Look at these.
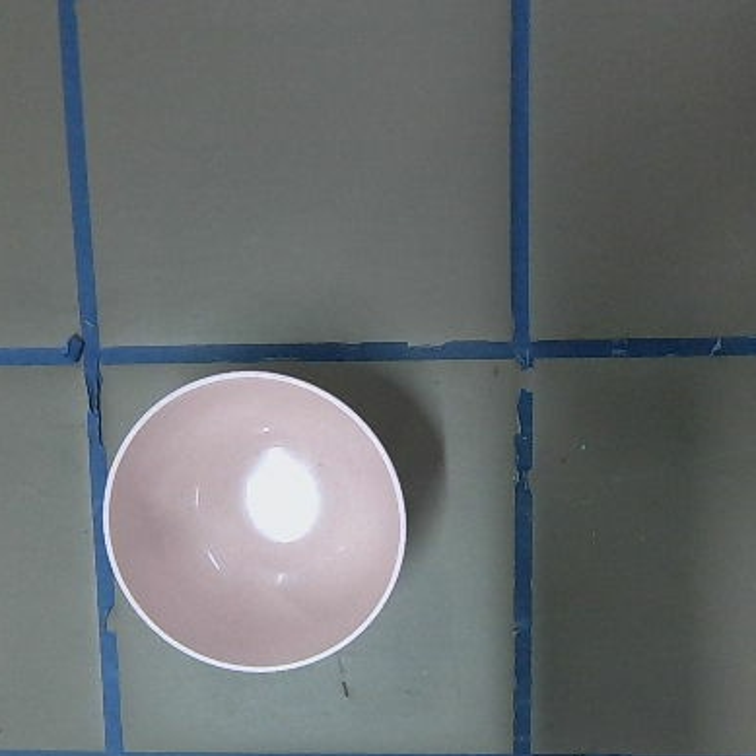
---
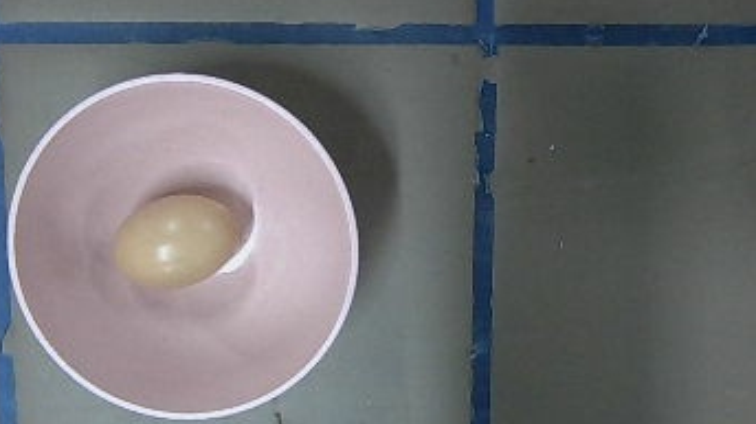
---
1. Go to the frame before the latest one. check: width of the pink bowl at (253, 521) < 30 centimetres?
yes
